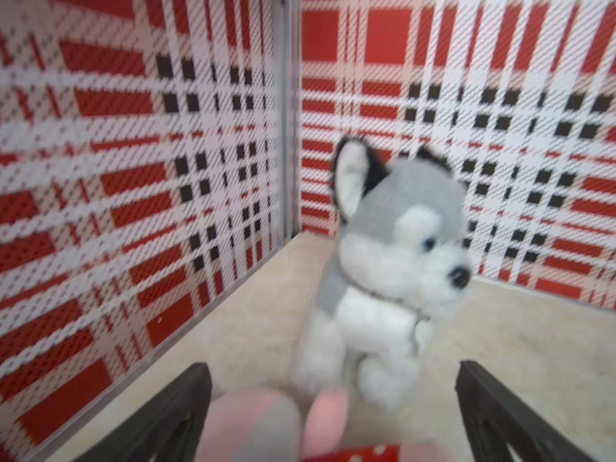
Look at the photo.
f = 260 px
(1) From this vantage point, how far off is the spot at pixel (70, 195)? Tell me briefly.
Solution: The spot at pixel (70, 195) sits about 25.1 centimeters away.
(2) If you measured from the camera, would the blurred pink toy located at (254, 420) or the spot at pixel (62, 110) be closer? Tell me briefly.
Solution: the blurred pink toy located at (254, 420)
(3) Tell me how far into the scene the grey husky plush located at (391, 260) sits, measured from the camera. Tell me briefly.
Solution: Its depth is about 17.3 centimeters.
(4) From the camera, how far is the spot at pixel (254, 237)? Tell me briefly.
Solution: Maybe 52.1 centimeters.
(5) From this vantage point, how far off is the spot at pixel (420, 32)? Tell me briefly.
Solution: About 37.8 centimeters.
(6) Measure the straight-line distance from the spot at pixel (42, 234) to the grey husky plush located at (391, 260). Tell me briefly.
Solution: roughly 28.8 centimeters
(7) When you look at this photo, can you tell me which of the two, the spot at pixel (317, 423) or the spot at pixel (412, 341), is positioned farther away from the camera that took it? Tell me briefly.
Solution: The farther one is the spot at pixel (412, 341).
